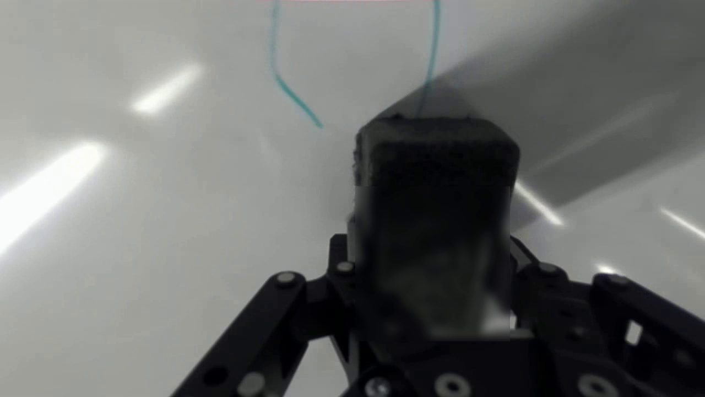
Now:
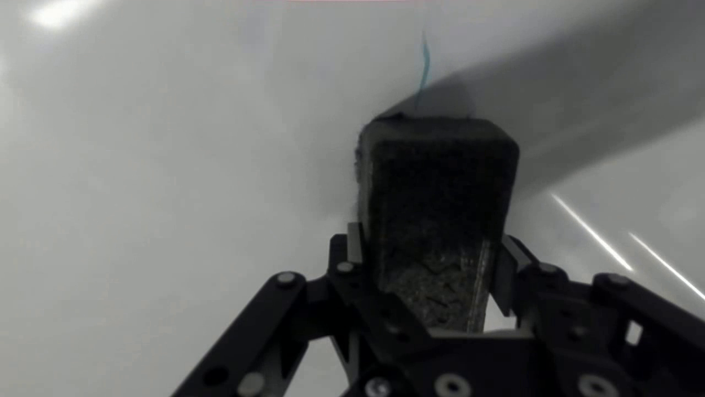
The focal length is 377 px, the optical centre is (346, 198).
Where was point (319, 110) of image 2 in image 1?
[330, 83]
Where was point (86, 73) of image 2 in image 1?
[109, 76]
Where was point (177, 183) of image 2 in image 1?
[204, 180]
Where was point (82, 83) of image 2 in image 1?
[108, 87]
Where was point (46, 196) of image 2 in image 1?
[91, 205]
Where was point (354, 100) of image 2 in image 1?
[365, 66]
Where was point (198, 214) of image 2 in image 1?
[229, 213]
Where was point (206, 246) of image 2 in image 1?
[242, 248]
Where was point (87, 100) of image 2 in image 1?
[114, 103]
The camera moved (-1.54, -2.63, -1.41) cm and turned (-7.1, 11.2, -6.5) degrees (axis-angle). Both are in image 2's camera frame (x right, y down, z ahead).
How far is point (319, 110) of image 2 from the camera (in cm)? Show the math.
Match in image 1: (330, 83)
Lens distortion: small
With the camera's turn undone = (330, 83) rotated by (7.1, -11.2, 6.5) degrees = (269, 20)
Disparity in y = 20 − 110 = -90 px
Pixels from centre = 20 − 198 = -178 px
Depth = (focal length × move down − pixels from centre × move ahead) / disparity = (377 × (-2.63) − (-178) × (-1.41)) / (-90) = (-991.51 − 250.98) / (-90) = -1242.49 / (-90) = 13.8 cm
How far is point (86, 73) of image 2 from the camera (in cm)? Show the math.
Match in image 1: (109, 76)
Lens distortion: small
With the camera's turn undone = (109, 76) rotated by (7.1, -11.2, 6.5) degrees = (-7, -42)
Disparity in y = -42 − 73 = -115 px
Pixels from centre = -42 − 198 = -240 px
Depth = (focal length × move down − pixels from centre × move ahead) / disparity = (377 × (-2.63) − (-240) × (-1.41)) / (-115) = (-991.51 − 338.4) / (-115) = -1329.91 / (-115) = 11.6 cm
